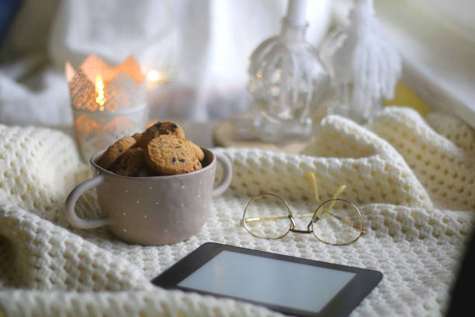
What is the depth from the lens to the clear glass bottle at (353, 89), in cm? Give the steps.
Edges: (346, 29), (359, 123)
Physical size across the line of sight ≈ 16.4 cm
Size in pixels = √((359 - 346)² + (123 - 29)²) = 95 px
Focal length ≈ 530 px
Depth = focal length · physical size / size in pixels = 530 · 16.4 / 95 = 91.5 cm
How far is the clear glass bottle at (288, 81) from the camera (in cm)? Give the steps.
Edges: (285, 19), (285, 141)
Physical size across the line of sight ≈ 20.7 cm
Size in pixels = 141 - 19 = 122 px
Depth = focal length · physical size / size in pixels = 530 · 20.7 / 122 = 89.9 cm
